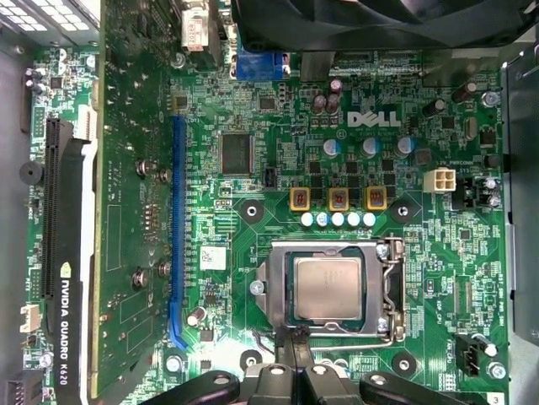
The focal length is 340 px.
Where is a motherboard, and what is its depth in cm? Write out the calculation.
Location: (258, 200)
Edge pixels: (29, 202), (503, 202)
Apparent span = 503 − 29 = 474 px
Actual span ≈ 23.6 cm
Depth = focal length × actual span ÷ apparent span = 340 × 23.6 ÷ 474 = 16.9 cm
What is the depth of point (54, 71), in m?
0.178
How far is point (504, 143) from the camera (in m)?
0.172
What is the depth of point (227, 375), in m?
0.094
